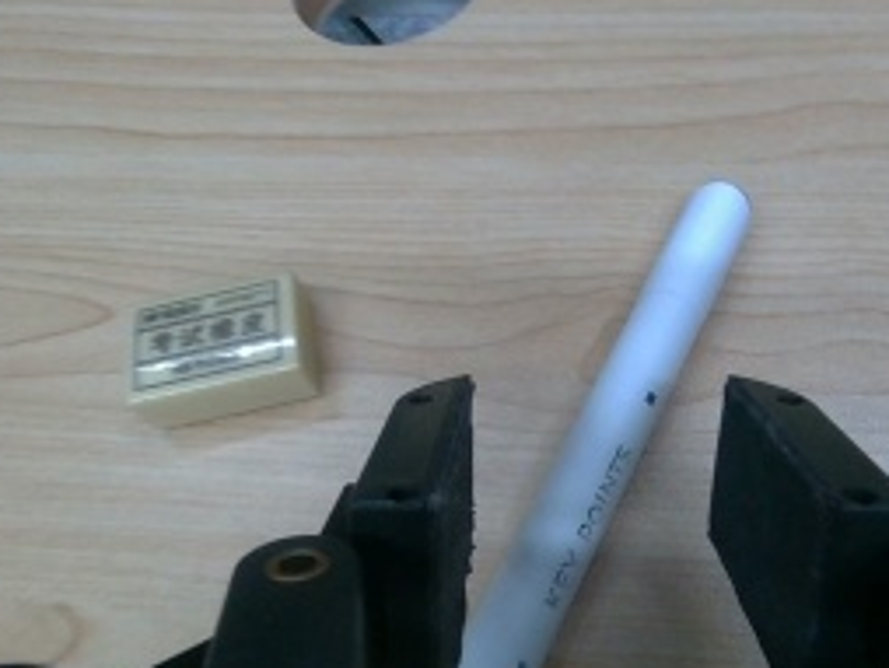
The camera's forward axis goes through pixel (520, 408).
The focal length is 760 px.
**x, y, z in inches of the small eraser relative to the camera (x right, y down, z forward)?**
(-2.1, -0.3, 5.4)

